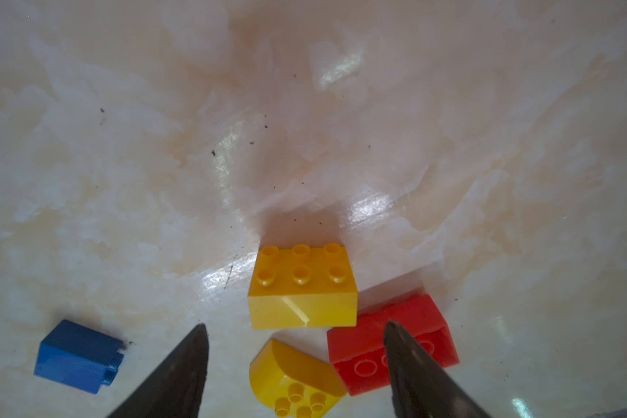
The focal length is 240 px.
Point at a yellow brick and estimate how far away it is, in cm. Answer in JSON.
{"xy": [303, 291], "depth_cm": 10.8}
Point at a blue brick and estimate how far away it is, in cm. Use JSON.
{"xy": [78, 359], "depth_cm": 14.6}
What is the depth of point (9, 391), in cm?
18.4
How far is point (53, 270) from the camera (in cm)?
14.0
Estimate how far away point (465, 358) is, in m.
0.167
